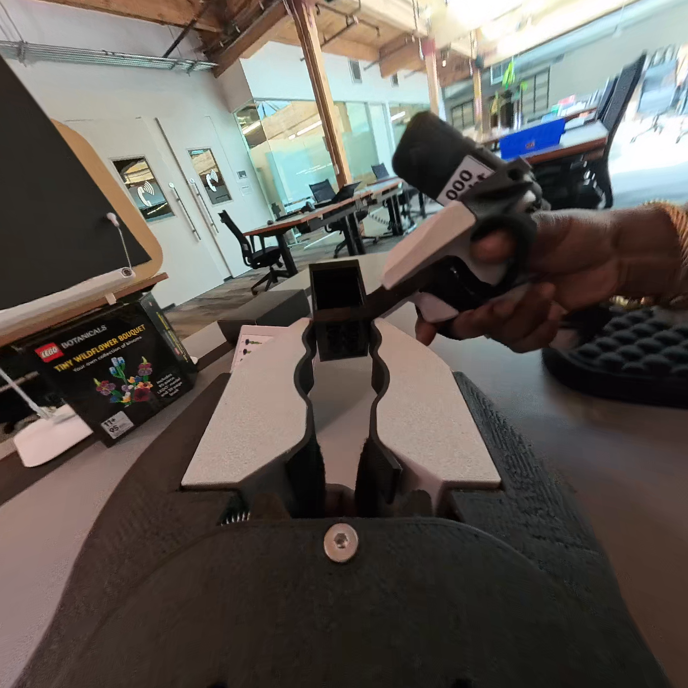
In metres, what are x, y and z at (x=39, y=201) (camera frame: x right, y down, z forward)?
(-0.388, -0.181, 0.368)

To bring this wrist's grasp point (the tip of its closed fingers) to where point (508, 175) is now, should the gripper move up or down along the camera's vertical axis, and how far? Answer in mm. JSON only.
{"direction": "up", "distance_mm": 77}

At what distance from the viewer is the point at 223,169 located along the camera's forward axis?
16.161 feet

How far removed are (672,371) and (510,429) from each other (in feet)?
0.683

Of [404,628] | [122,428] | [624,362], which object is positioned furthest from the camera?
[122,428]

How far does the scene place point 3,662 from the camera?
0.166 metres

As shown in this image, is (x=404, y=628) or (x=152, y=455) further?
(x=152, y=455)

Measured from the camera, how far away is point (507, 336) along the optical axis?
186mm

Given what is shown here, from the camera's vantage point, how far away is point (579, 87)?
461.5 centimetres

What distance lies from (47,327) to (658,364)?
69.29 inches

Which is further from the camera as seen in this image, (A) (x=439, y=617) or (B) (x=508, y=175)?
(B) (x=508, y=175)

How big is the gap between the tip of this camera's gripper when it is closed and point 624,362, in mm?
212

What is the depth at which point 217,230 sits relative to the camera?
15.985 feet

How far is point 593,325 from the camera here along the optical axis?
184 millimetres

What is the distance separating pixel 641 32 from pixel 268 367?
7279 mm

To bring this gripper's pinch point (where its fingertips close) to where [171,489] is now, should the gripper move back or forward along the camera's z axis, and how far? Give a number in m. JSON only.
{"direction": "back", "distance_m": 0.082}

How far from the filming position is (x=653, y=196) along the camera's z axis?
8.412 feet

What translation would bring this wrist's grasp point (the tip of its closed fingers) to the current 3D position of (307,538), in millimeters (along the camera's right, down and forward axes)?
(-6, 43, -94)

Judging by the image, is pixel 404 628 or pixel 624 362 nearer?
pixel 404 628

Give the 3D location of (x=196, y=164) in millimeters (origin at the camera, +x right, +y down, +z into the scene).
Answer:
(-2324, -2827, 4549)

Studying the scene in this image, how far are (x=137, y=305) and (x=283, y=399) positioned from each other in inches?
13.77

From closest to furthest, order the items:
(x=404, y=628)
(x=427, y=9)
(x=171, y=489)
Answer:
(x=404, y=628) → (x=171, y=489) → (x=427, y=9)

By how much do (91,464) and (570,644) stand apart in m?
0.415

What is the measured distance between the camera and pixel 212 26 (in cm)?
398.5

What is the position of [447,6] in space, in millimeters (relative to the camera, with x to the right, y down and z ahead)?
(1715, -5577, 4771)

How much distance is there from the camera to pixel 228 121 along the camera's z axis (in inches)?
192.63

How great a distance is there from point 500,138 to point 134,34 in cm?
491.0
